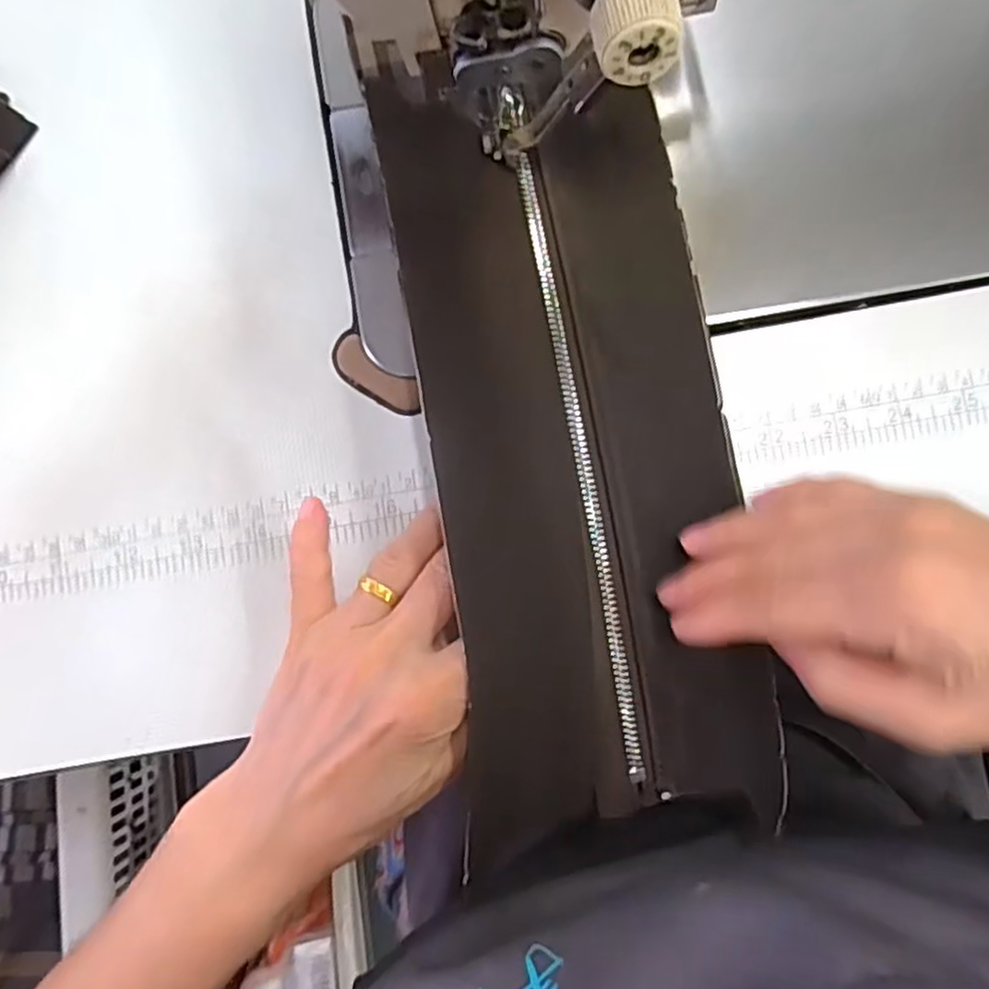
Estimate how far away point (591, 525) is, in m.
0.25
